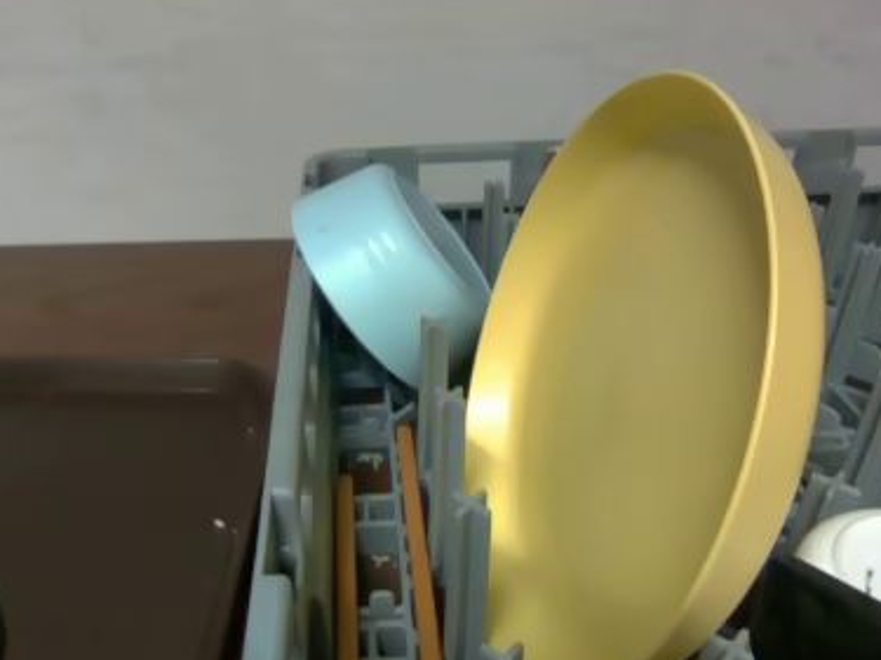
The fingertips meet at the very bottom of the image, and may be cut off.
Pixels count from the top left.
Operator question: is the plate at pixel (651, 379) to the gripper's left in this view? No
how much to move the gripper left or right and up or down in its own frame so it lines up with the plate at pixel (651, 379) You'd move 9.4 centimetres right and 4.0 centimetres down.
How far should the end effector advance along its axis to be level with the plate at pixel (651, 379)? Estimated 15.1 centimetres.
